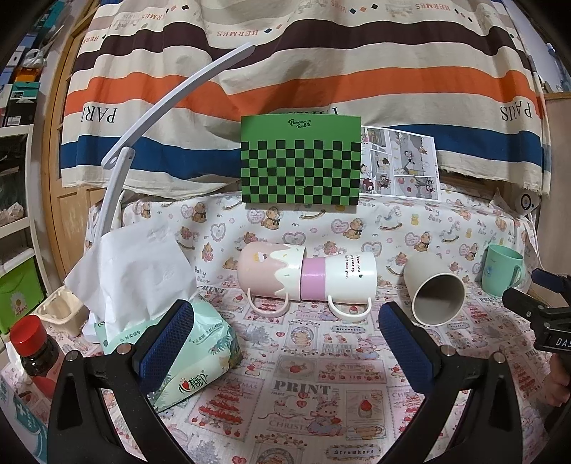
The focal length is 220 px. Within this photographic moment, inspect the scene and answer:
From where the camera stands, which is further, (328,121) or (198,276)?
(198,276)

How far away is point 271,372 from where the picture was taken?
193mm

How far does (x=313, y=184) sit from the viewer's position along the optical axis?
0.30m

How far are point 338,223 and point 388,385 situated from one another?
0.785 ft

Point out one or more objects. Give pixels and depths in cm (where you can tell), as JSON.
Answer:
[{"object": "tissue pack", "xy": [205, 345], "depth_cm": 17.7}, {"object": "green checkered box", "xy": [299, 160], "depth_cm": 29.3}, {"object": "pink mug", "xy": [269, 273], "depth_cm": 29.1}, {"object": "red-capped bottle", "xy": [30, 344]}, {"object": "white-and-pink mug", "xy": [340, 276], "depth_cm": 28.4}]

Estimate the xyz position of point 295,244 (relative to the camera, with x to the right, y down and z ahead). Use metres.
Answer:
(0.017, 0.010, 0.354)

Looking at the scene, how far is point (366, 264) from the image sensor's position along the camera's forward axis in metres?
0.28

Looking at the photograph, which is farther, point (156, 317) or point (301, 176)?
point (301, 176)

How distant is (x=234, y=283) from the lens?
0.37 metres

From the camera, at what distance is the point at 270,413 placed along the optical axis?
14.4 cm

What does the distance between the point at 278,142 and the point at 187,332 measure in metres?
0.27

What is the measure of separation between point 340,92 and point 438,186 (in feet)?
0.98

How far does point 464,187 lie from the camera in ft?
1.29

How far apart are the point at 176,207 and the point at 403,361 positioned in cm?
39.6

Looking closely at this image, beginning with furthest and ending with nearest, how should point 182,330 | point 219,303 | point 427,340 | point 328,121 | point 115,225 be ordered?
1. point 115,225
2. point 219,303
3. point 328,121
4. point 182,330
5. point 427,340

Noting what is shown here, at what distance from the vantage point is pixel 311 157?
0.949 ft

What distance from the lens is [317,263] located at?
30.4 centimetres

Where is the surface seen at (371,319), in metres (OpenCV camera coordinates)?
(0.121, 0.112, 0.273)
